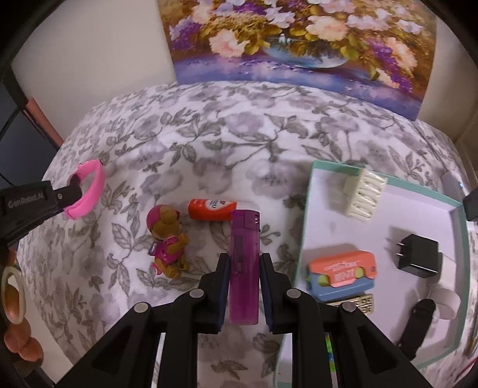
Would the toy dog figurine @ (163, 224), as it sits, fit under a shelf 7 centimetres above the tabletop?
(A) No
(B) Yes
B
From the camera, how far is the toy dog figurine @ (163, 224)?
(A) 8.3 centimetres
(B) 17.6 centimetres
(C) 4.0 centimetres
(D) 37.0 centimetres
B
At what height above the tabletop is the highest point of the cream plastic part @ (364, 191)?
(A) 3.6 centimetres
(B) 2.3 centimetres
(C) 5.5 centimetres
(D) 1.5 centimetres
C
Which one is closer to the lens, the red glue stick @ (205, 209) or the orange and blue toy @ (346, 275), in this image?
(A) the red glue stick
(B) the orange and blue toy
B
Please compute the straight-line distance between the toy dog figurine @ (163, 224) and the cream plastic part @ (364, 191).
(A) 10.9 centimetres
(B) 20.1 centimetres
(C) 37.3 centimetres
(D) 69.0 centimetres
B
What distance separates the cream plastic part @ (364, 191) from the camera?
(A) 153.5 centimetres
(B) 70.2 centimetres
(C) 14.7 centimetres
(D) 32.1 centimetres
C
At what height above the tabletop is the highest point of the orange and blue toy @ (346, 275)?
2.5 centimetres
